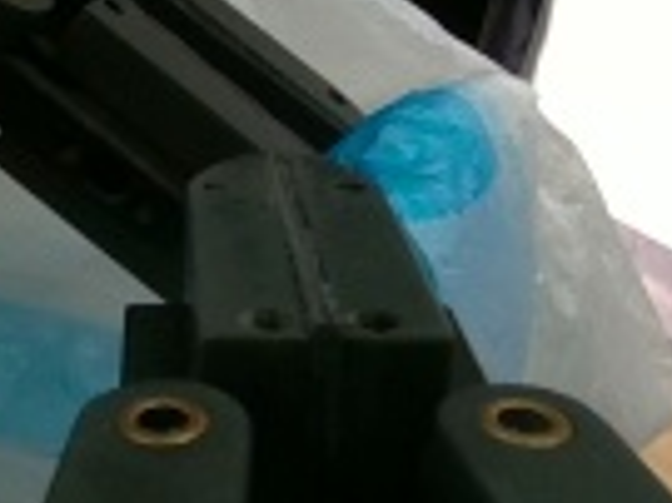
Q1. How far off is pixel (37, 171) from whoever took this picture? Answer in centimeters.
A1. approx. 15.4 centimeters

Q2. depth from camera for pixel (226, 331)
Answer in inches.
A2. approx. 3.2 inches

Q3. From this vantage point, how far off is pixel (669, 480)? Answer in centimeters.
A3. approx. 50.5 centimeters

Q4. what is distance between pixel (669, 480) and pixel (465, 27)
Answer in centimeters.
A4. approx. 113.4 centimeters

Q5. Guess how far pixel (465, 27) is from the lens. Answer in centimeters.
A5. approx. 155.9 centimeters

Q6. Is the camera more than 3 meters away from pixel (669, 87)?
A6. no

